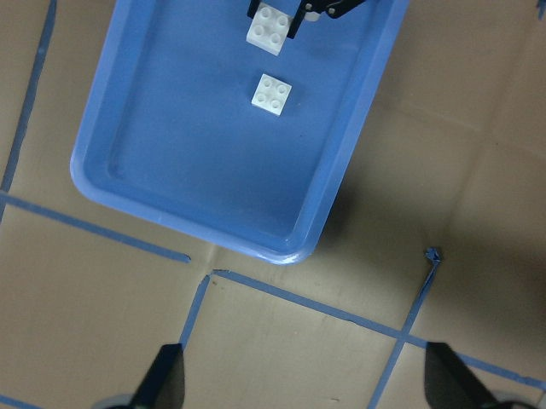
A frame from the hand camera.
How much should the hand move up or down, in its own frame, to line up with the tiny white square plastic brick located at [270, 25], in centimeters? Round it.
up 21

If we only count the gripper's forward direction, how far is the tiny white square plastic brick located at [270, 25] from the fingertips, in centimeters? Round it. Leave out the unit.
24

Sideways distance, fingertips to the tiny white square plastic brick located at [270, 25], in centimeters? Round it.
left 2

